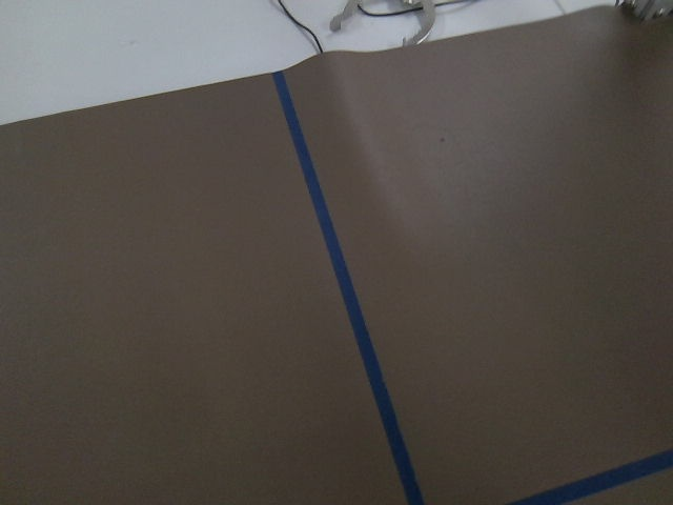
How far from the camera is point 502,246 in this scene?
337mm

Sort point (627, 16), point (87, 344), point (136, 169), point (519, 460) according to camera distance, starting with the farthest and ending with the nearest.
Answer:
point (627, 16), point (136, 169), point (87, 344), point (519, 460)

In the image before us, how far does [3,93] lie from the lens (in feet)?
1.31

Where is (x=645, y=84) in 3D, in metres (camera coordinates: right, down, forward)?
(0.238, -0.132, 0.377)

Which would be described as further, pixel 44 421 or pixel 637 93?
pixel 637 93

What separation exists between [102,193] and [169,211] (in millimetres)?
55

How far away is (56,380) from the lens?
31.8 centimetres

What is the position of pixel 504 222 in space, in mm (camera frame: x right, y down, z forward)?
(117, -23, 343)

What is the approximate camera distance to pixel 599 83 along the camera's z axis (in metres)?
0.38

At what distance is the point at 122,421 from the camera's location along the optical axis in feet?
1.01

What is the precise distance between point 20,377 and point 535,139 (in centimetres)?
39.5

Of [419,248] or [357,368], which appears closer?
[357,368]

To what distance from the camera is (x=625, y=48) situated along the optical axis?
38.8 cm

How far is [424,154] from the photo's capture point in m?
0.36

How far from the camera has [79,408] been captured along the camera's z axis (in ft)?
1.02

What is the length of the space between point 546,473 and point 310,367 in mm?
155

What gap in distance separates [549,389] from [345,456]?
134 millimetres

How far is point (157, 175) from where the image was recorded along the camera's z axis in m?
0.36

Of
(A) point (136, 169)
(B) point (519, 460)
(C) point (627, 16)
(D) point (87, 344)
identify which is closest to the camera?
(B) point (519, 460)

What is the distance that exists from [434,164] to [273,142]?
12.2 cm

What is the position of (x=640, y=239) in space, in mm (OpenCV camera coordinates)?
(209, -11, 336)

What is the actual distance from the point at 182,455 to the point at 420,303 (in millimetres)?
178

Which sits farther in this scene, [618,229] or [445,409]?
[618,229]
